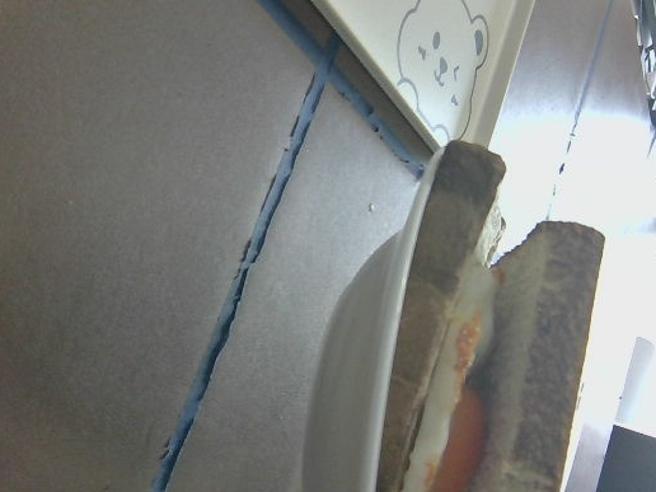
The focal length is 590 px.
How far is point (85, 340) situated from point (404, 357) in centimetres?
11.8

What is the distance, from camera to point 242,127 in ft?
0.817

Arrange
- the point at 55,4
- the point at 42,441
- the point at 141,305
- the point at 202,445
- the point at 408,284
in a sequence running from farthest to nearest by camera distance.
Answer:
the point at 202,445 → the point at 141,305 → the point at 42,441 → the point at 55,4 → the point at 408,284

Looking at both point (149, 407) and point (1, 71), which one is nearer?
point (1, 71)

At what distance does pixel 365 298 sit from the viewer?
0.572ft

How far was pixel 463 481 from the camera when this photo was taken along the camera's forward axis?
15.7cm

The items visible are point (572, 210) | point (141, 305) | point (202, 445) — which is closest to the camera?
point (141, 305)

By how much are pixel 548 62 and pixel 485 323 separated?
432 millimetres

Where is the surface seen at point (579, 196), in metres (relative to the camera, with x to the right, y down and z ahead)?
(0.286, -0.057, 0.684)

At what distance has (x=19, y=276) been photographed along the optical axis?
0.603 ft

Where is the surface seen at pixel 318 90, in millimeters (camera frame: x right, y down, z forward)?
(-5, -75, 285)

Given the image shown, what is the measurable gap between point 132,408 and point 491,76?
34.0 centimetres

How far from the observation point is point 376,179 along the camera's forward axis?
341 millimetres

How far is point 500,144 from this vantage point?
0.477 metres

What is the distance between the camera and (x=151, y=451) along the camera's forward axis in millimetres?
241

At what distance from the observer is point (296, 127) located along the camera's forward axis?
0.909 ft

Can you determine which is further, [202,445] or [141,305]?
[202,445]

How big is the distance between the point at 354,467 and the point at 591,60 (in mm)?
605

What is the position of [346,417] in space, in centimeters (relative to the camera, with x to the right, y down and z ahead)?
(0.5, 4.6, 15.9)

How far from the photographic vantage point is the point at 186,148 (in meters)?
0.228

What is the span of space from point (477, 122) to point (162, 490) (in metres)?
0.318

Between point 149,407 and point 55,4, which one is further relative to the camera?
point 149,407

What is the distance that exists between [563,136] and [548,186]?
56 mm
